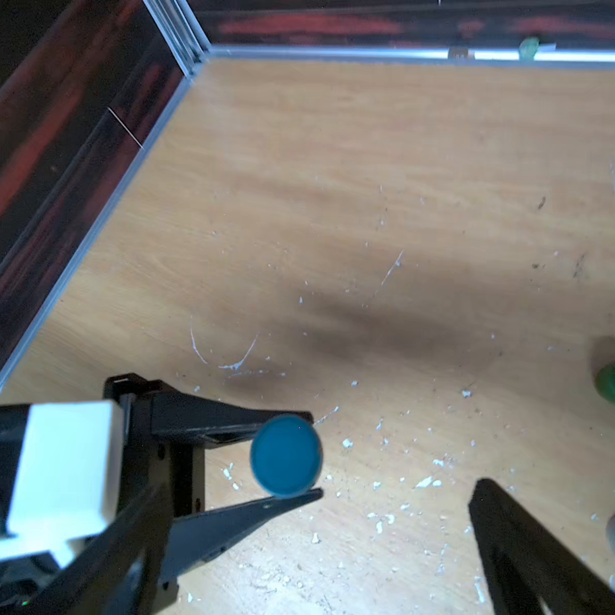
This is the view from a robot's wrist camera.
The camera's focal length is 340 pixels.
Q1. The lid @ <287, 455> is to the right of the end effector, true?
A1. No.

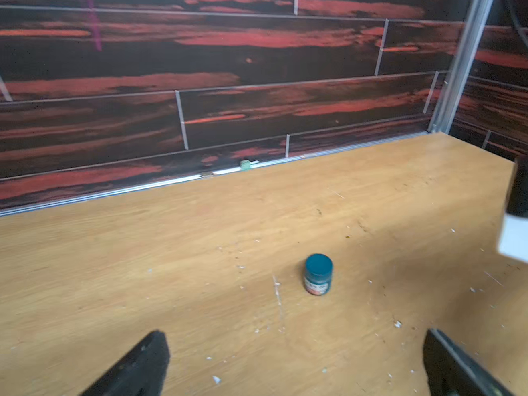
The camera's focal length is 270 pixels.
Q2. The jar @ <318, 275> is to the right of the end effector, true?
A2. Yes.

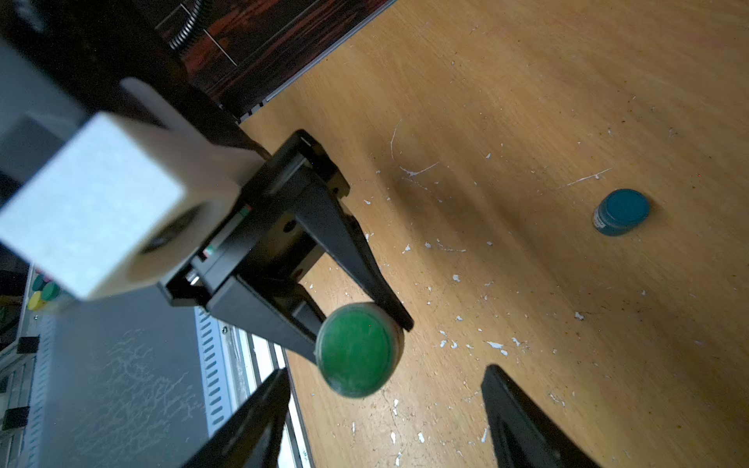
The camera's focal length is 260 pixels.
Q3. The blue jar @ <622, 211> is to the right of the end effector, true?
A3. Yes.

